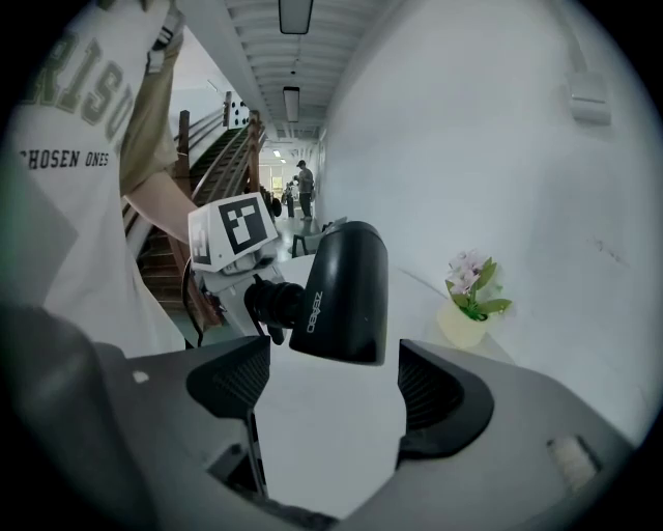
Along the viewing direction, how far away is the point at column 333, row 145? 1.924 meters
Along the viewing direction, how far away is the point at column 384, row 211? 0.803 meters
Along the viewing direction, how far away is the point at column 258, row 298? 0.168 meters
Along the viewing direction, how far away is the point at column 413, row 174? 0.547 meters
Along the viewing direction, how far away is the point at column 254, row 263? 0.181 meters
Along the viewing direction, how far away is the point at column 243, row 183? 2.174 meters
